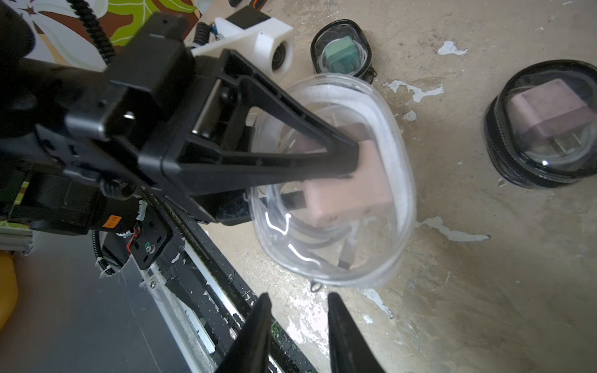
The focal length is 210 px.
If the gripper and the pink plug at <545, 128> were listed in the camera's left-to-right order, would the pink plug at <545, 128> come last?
yes
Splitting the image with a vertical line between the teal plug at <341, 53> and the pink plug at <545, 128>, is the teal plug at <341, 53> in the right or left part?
left
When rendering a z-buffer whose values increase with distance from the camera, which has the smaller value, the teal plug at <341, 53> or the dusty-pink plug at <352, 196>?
the dusty-pink plug
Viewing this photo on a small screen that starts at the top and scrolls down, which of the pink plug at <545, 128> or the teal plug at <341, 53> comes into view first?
the teal plug
